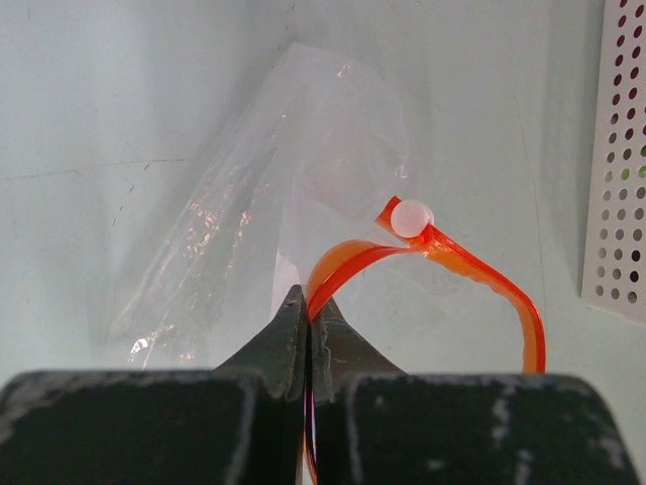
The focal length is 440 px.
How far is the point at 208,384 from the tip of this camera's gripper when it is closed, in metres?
0.116

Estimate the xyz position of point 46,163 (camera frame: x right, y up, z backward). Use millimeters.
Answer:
(-192, 55, -296)

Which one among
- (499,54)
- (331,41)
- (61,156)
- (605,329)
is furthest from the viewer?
(605,329)

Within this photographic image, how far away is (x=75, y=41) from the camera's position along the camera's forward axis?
0.295 metres

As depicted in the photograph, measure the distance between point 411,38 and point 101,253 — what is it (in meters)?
0.280

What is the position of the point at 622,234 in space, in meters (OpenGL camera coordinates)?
(0.227, 0.006, -0.330)

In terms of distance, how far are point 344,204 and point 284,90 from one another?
0.095 metres

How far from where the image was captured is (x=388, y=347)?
1.128 feet

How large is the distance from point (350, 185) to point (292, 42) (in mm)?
113

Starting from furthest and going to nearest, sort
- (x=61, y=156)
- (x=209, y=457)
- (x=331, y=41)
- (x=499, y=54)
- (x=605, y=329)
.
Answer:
(x=605, y=329)
(x=499, y=54)
(x=331, y=41)
(x=61, y=156)
(x=209, y=457)

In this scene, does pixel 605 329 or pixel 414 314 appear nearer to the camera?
pixel 414 314

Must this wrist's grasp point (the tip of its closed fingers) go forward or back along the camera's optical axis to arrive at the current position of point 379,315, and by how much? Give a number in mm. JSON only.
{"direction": "forward", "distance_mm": 192}

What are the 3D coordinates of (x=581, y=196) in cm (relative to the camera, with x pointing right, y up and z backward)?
(21.6, 3.8, -36.3)

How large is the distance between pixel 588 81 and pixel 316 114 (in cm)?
22.9

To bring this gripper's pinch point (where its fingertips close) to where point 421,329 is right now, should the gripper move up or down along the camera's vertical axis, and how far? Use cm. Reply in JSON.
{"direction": "down", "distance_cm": 5.0}

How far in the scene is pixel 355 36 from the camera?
32.6 centimetres

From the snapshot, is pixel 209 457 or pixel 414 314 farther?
pixel 414 314

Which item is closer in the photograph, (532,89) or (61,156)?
(61,156)

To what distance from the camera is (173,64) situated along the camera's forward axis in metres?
0.306

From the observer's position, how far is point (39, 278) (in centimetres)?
29.9

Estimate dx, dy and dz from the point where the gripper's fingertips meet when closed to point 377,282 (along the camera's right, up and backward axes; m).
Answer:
(0.046, -0.012, -0.189)

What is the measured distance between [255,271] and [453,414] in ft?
0.976

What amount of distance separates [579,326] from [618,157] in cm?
14.2

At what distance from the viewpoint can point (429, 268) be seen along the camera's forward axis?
0.345 meters

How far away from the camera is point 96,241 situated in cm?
30.4

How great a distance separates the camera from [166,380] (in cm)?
3.4

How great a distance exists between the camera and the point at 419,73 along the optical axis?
33.5 centimetres
